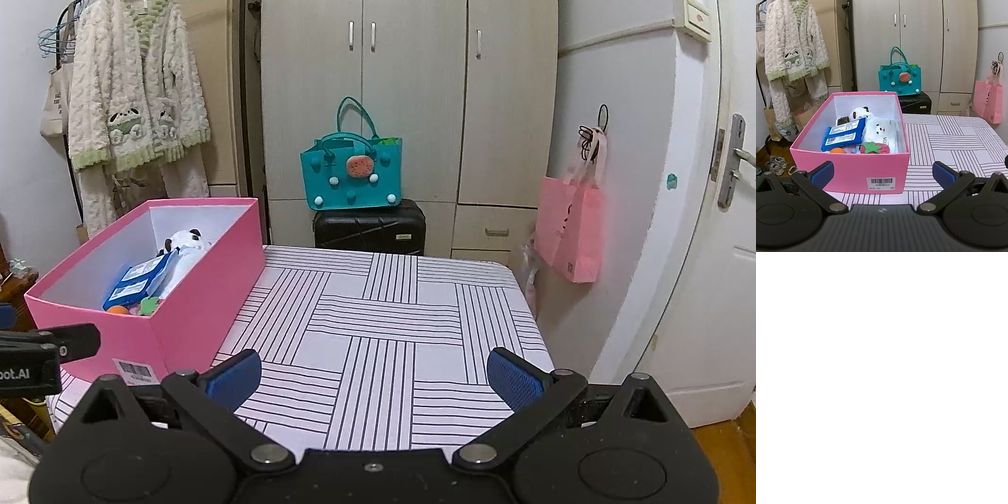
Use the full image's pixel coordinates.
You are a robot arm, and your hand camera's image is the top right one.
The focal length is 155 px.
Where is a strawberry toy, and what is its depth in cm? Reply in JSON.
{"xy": [874, 148], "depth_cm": 30.8}
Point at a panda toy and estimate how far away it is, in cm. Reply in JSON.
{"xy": [859, 113], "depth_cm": 43.8}
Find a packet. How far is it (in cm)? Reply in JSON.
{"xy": [843, 135], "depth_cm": 38.2}
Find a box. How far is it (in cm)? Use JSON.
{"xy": [850, 172], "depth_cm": 24.9}
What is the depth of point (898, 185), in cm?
26.5
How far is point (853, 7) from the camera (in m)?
0.896
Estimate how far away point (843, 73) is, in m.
1.329
